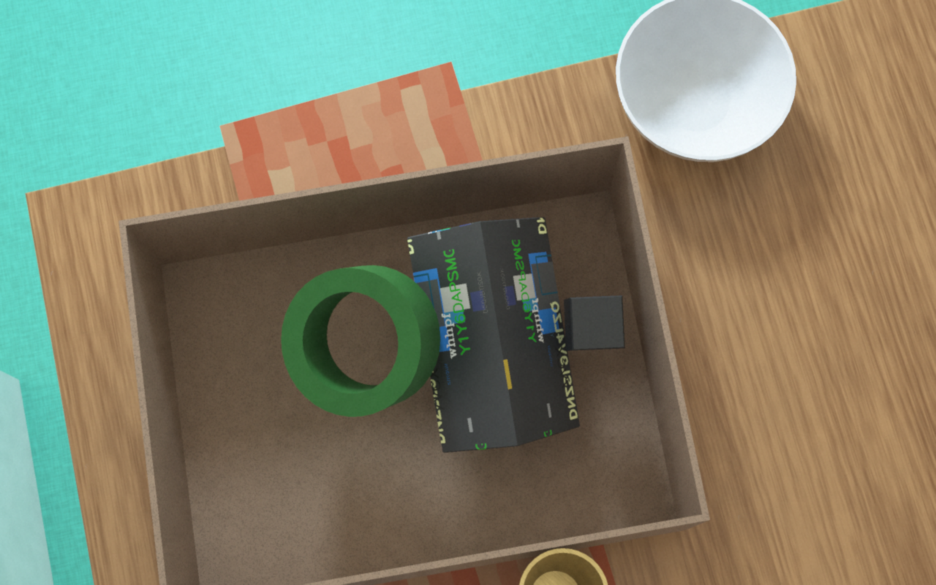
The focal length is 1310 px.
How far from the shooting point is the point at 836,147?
114.7cm

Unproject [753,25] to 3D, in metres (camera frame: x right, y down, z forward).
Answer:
(0.245, -0.229, 1.128)

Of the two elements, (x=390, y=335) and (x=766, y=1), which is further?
(x=766, y=1)

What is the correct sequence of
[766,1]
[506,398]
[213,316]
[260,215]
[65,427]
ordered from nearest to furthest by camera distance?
[506,398], [260,215], [213,316], [65,427], [766,1]

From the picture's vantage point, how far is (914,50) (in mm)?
1168

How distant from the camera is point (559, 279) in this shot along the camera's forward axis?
1.12 meters

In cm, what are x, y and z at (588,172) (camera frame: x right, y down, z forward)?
(9.9, -9.9, 107.8)

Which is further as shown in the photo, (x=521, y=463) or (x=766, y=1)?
(x=766, y=1)

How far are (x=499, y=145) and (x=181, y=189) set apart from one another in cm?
27.9

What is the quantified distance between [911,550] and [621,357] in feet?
0.92

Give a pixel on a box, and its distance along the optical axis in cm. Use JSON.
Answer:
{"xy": [496, 334], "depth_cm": 97.2}

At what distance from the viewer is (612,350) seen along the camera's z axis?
1.10 metres

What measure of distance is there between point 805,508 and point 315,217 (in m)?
0.47

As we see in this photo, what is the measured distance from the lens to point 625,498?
3.520 ft

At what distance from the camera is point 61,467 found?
5.767ft

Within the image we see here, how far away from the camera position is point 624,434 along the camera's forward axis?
1085mm

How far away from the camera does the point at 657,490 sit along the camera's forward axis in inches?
42.29

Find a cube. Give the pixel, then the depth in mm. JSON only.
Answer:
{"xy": [594, 323], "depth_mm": 1001}

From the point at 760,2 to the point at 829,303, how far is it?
0.91 metres
